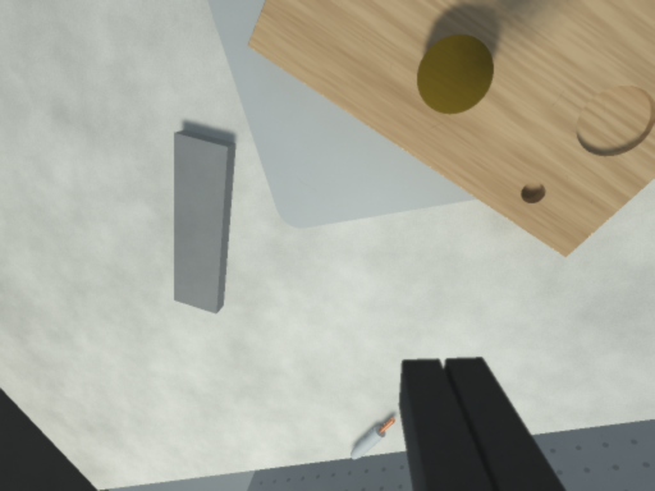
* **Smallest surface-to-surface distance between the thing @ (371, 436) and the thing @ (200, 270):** 15.0 cm
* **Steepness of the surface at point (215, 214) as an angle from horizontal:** 1°
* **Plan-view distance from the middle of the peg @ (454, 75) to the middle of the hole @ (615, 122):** 7.1 cm
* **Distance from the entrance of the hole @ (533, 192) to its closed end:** 0.9 cm
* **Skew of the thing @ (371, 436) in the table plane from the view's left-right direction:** 60°
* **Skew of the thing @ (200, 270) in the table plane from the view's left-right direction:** 79°
